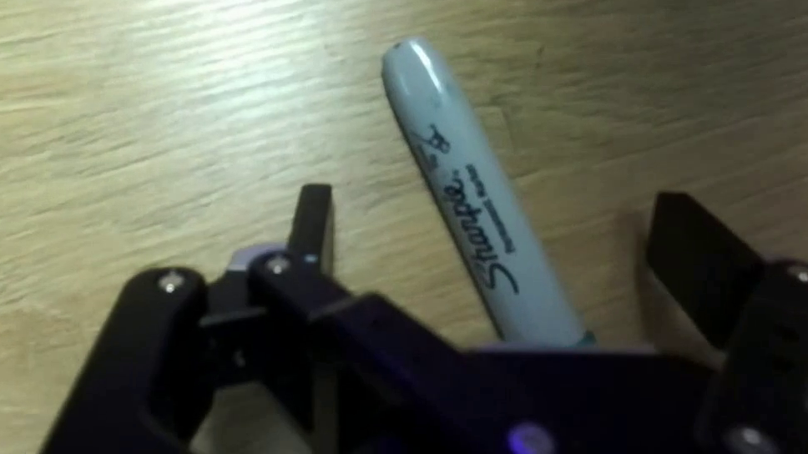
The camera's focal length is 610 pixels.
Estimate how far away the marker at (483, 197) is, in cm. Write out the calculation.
True size ≈ 2.0 cm
Opposite edges: (444, 219), (510, 184)
Size in pixels = √((510 - 444)² + (219 - 184)²) = 75 px
Distance = focal length · true size / size in pixels = 610 · 2.0 / 75 = 16.3 cm
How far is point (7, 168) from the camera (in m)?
0.164
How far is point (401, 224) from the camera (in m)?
0.173
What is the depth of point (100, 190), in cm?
16.6
